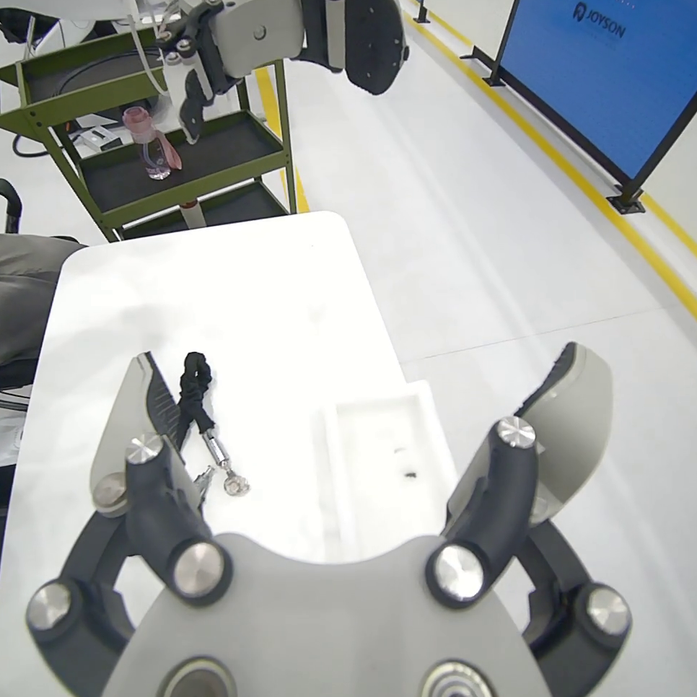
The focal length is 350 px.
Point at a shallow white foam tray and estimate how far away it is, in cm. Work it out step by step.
Position in the image: (392, 465)
Opposite edges: (333, 486), (450, 453)
Apparent size = √((450 − 333)² + (486 − 453)²) = 122 px
Physical size ≈ 16.0 cm
Depth = focal length × physical size / apparent size = 350 × 16.0 / 122 = 45.9 cm
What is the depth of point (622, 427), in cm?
117.0
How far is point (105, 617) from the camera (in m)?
0.064
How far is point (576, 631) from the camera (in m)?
0.061
